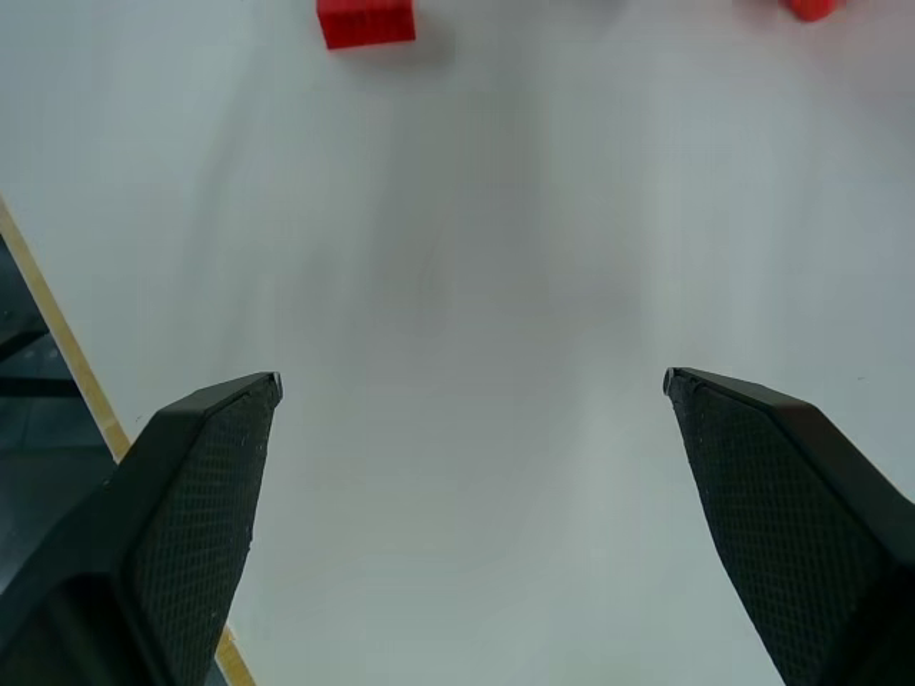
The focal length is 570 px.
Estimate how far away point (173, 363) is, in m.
0.17
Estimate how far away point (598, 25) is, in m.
0.20
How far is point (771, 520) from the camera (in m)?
0.07
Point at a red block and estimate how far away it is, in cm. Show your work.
Position in the image: (348, 29)
Edge pixels: (320, 25), (413, 25)
Size in pixels = 413 - 320 = 93 px
Real size ≈ 3.2 cm
Distance = focal length * real size / size in pixels = 570 * 3.2 / 93 = 19.6 cm
